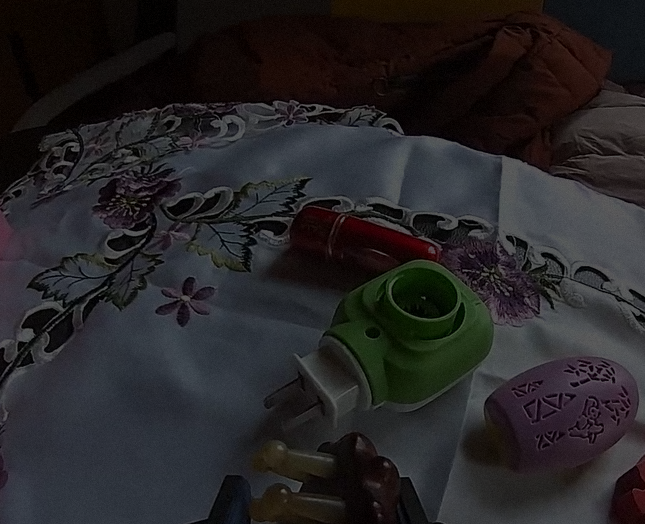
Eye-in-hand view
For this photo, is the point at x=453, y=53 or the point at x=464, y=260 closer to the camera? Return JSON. {"answer": "point at x=464, y=260"}
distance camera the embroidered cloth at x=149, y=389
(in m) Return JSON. {"answer_m": 0.166}
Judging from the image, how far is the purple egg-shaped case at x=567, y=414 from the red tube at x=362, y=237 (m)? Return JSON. {"answer_m": 0.118}
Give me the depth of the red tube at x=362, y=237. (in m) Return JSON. {"answer_m": 0.203}
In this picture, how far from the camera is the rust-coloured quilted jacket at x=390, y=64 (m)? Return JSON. {"answer_m": 0.524}
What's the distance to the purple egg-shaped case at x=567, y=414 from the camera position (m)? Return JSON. {"answer_m": 0.133}
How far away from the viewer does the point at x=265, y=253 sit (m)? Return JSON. {"answer_m": 0.226}
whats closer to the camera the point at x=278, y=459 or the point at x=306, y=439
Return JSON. {"answer": "point at x=278, y=459"}
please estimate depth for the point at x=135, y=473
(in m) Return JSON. {"answer_m": 0.139}
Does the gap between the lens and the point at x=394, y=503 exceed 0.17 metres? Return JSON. {"answer": false}
